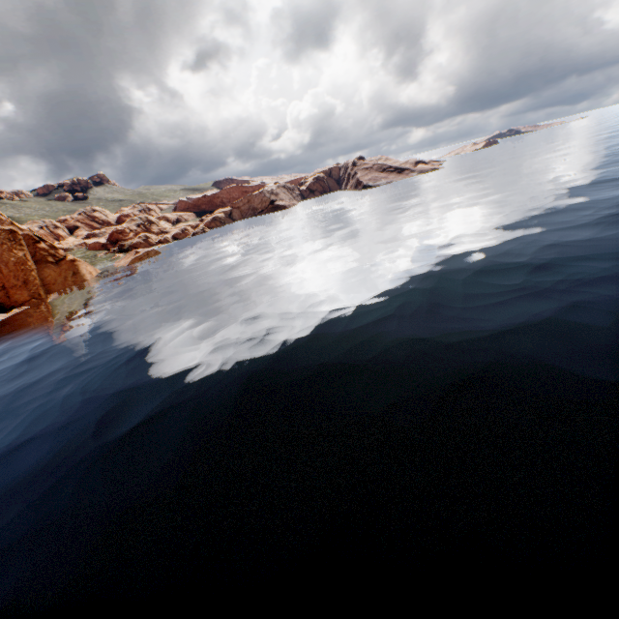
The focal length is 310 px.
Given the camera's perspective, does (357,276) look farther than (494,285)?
Yes

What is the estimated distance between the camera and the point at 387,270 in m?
25.4

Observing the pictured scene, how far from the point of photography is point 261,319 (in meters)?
22.2

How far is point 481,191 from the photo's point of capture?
4756cm

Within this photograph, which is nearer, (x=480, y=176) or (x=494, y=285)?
(x=494, y=285)

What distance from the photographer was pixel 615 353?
11.3 meters

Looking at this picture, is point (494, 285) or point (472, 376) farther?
point (494, 285)

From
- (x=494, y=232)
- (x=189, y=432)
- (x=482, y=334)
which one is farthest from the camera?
(x=494, y=232)

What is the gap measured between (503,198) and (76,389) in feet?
158

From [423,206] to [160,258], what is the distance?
52965 millimetres

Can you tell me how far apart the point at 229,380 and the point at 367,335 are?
7591mm

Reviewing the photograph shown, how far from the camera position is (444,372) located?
493 inches

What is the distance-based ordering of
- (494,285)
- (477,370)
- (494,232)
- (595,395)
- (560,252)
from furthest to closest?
(494,232) > (560,252) > (494,285) > (477,370) > (595,395)

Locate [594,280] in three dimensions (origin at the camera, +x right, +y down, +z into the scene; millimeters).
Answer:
(15056, -1559, 16359)

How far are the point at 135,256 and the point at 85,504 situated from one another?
225ft

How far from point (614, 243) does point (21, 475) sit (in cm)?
3423

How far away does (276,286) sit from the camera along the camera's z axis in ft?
93.3

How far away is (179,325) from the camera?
25.1 metres

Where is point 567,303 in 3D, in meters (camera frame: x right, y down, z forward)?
(12.49, -0.30, 15.00)

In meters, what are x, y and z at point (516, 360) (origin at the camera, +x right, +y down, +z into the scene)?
(8.16, 2.00, 12.18)

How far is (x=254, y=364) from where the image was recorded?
16.8 meters

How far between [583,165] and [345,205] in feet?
140

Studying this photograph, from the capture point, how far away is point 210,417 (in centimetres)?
1354
